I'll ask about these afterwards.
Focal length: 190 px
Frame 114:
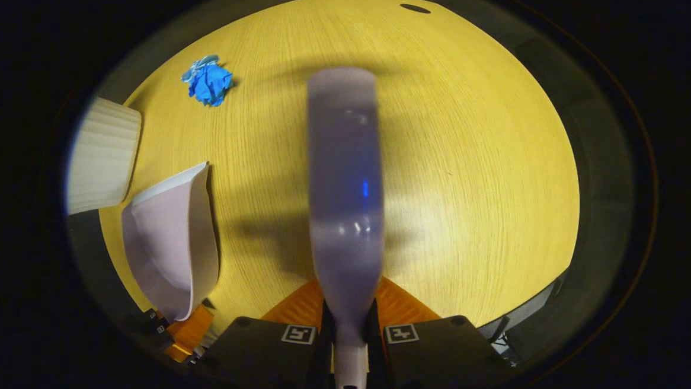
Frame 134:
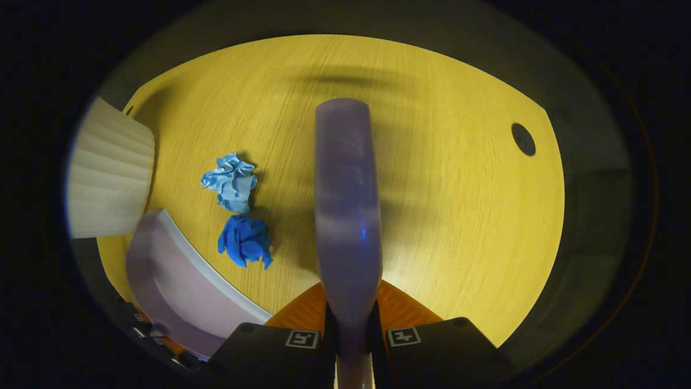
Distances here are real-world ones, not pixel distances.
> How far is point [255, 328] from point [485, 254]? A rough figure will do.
232 millimetres
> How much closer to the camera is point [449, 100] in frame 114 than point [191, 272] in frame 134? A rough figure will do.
36 millimetres
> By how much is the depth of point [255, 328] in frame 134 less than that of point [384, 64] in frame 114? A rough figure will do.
80 millimetres
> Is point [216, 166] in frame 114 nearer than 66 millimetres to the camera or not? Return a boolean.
false
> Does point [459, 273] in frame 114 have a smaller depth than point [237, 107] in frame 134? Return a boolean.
true
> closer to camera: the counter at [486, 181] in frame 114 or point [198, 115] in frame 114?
the counter at [486, 181] in frame 114
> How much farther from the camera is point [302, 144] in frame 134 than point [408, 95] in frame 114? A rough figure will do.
37 millimetres
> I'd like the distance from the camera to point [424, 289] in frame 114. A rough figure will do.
139 millimetres
